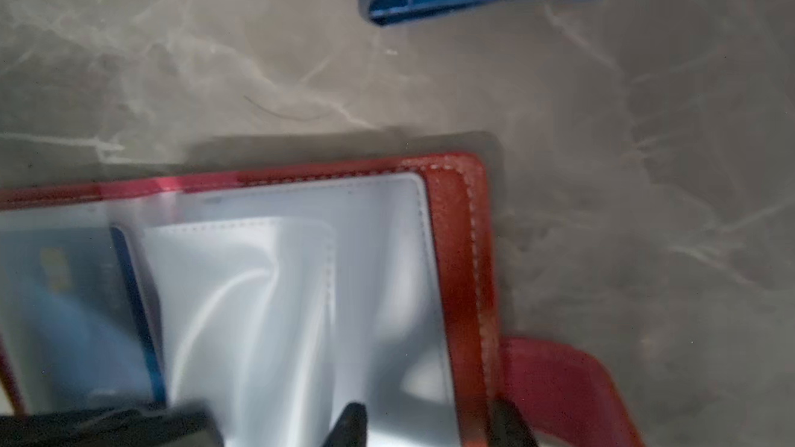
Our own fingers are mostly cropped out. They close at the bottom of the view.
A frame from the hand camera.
to point at the bluish credit card @ (x=84, y=319) how must the gripper move in left right and up down
Give it in centimeters. -> left 9.9 centimeters / up 0.3 centimeters
depth from camera for the bluish credit card @ (x=84, y=319)
Give it in centimeters. -> 12.0 centimeters
